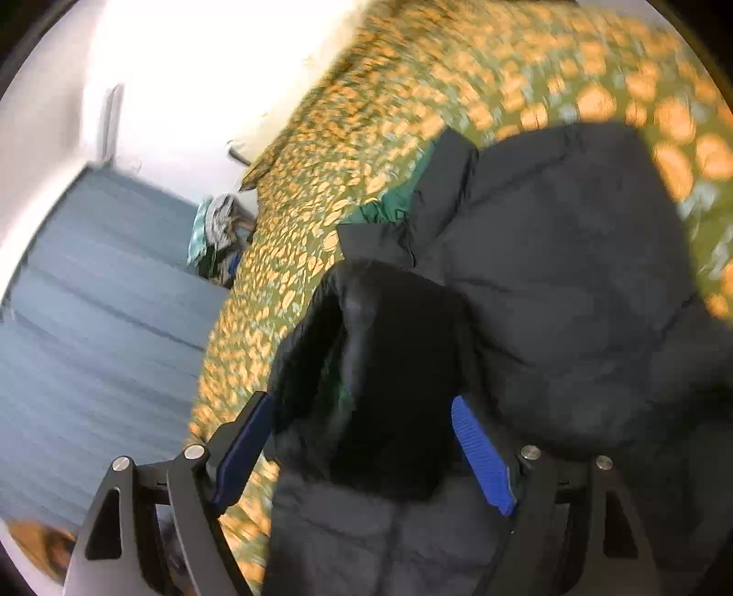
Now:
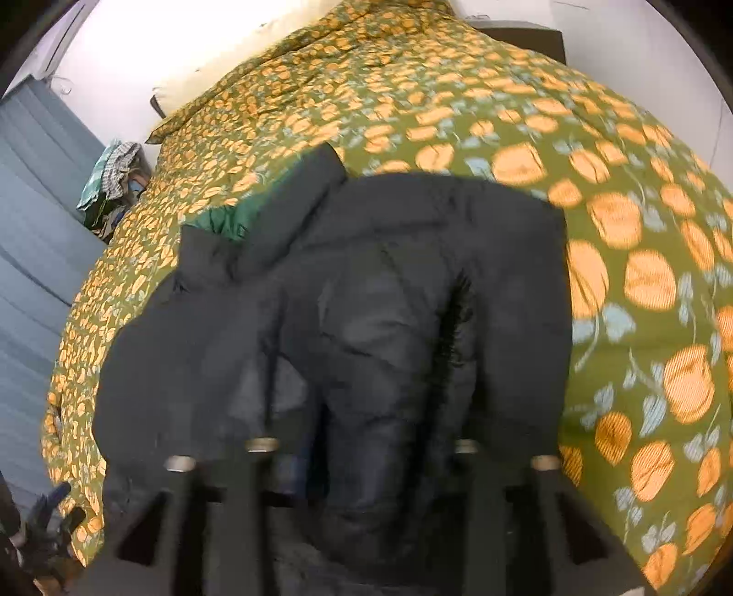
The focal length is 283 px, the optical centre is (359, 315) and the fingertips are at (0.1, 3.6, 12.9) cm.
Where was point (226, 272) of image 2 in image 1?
[401, 247]
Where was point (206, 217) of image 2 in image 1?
[358, 214]
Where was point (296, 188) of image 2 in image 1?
[441, 163]
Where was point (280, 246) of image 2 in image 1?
[450, 208]
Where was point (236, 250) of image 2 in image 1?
[401, 228]
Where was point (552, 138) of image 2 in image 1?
[608, 72]
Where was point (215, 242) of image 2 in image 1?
[379, 227]
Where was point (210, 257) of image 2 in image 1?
[379, 240]
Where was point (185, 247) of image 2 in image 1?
[346, 242]
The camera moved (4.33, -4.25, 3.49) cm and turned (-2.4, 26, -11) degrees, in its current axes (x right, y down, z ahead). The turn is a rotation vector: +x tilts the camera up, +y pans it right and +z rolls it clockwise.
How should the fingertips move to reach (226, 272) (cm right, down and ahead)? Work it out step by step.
In image 1: (401, 247)
Lens distortion: too large to triangulate
Estimated depth: about 19.8 cm
Right of the camera: about -10.1 cm
Down from the camera: about -3.3 cm
From the fingertips = (right, down, depth) - fingertips = (-10.1, -3.3, 19.8) - (0.1, 3.6, 12.9) = (-10.2, -6.9, 6.9) cm
Between the fingers? no
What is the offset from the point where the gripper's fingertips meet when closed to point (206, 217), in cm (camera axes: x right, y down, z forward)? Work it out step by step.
In image 1: (358, 214)
Lens distortion: too large to triangulate
Estimated depth: about 25.2 cm
Right of the camera: about -16.0 cm
Down from the camera: about -10.2 cm
From the fingertips = (right, down, depth) - fingertips = (-16.0, -10.2, 25.2) - (0.1, 3.6, 12.9) = (-16.1, -13.8, 12.3) cm
Between the fingers? no
